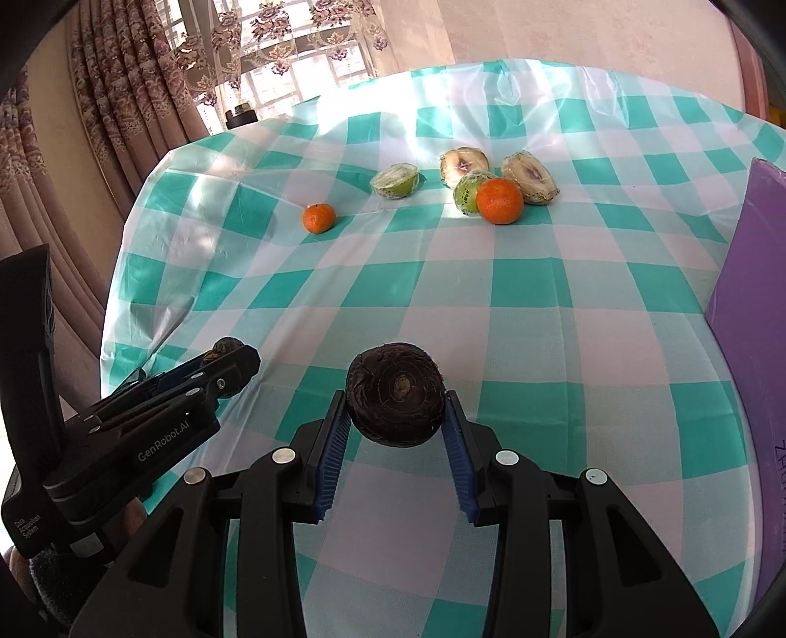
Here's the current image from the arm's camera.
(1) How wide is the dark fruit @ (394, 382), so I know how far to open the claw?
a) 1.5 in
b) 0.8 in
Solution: a
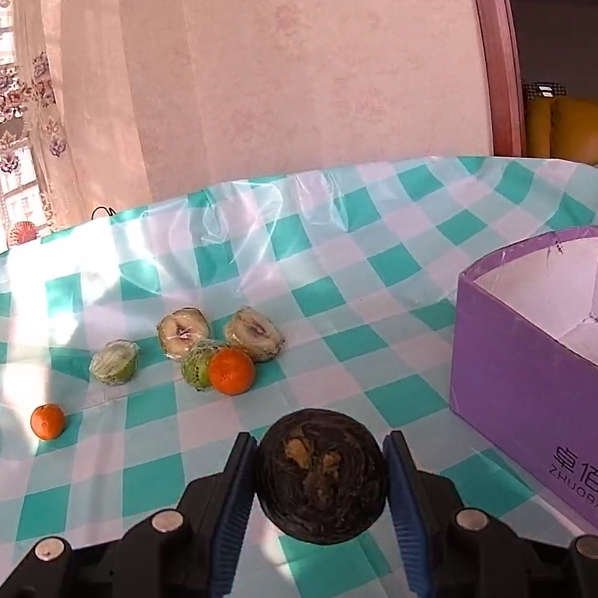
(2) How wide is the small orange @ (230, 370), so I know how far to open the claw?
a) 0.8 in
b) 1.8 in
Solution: b
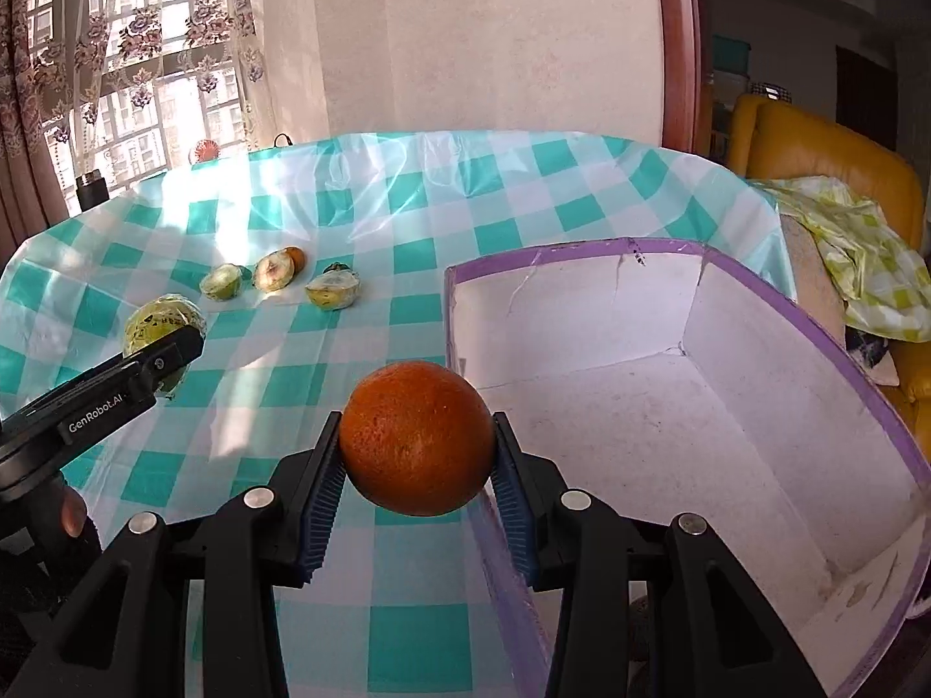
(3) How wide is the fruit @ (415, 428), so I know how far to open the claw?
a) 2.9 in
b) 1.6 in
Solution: b
